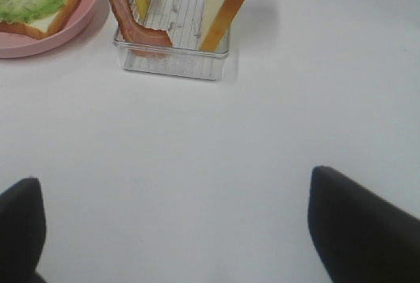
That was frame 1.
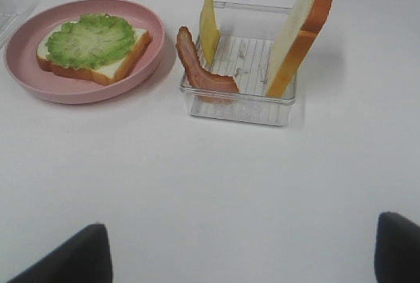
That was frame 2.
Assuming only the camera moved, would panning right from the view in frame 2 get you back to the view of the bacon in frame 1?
yes
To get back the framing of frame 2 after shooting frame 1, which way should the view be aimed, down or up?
up
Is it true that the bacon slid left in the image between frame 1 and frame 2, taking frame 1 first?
no
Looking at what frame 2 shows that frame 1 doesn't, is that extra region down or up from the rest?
up
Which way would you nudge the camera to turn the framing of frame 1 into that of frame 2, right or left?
left
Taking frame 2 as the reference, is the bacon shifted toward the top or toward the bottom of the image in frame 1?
toward the top
